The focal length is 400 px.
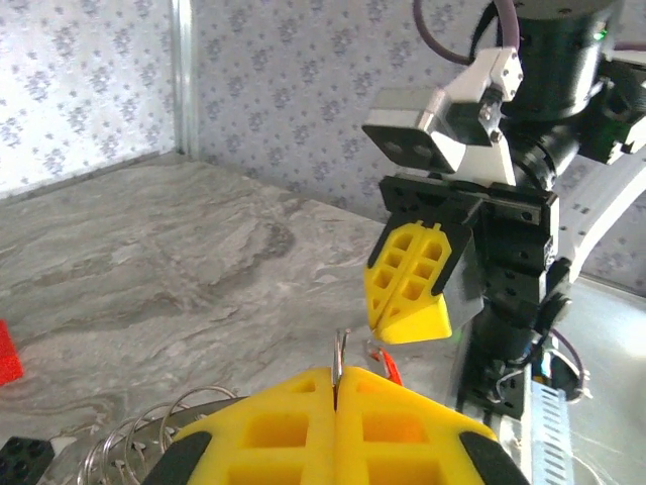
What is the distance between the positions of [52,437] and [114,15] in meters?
0.720

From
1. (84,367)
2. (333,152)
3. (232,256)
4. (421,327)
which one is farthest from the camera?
(333,152)

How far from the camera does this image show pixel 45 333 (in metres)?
0.424

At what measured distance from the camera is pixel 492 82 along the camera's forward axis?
176mm

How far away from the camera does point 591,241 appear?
1.351ft

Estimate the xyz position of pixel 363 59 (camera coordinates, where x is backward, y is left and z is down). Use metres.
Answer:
(-0.741, -0.067, -0.345)

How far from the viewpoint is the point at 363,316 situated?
1.744 ft

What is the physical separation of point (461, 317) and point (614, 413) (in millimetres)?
384

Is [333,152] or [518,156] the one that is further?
[333,152]

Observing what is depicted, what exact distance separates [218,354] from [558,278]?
14.77 inches

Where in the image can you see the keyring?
(131, 445)

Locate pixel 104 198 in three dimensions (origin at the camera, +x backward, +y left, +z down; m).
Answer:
(-0.689, 0.392, -0.078)

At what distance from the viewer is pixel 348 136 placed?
0.817m

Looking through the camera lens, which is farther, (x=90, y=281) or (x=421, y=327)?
(x=90, y=281)

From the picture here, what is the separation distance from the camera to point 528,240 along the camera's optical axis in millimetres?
210

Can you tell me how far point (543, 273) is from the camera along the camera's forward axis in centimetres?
21.6

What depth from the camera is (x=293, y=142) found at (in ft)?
2.875

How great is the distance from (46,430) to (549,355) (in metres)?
0.565
